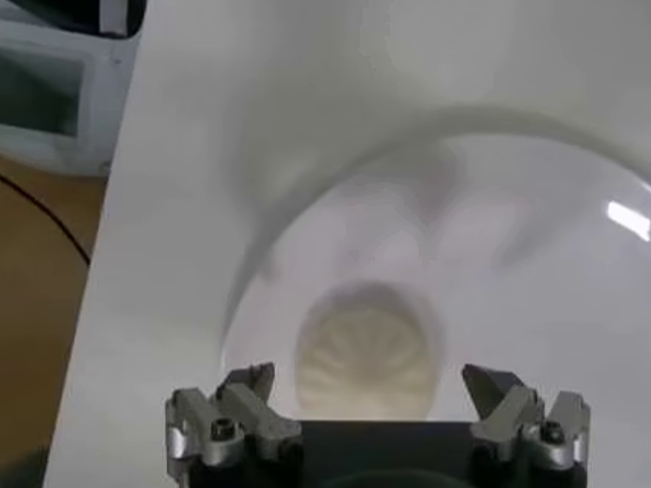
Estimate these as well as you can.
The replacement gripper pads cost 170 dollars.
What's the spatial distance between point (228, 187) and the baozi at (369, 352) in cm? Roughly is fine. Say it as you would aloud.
thirteen centimetres
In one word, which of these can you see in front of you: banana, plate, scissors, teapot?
Plate
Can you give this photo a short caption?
Gripper above a white plate
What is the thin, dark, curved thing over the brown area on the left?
It looks like a black cable.
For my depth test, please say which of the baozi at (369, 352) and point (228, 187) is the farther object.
point (228, 187)
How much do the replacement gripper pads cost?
The replacement gripper pads cost 170 dollars.
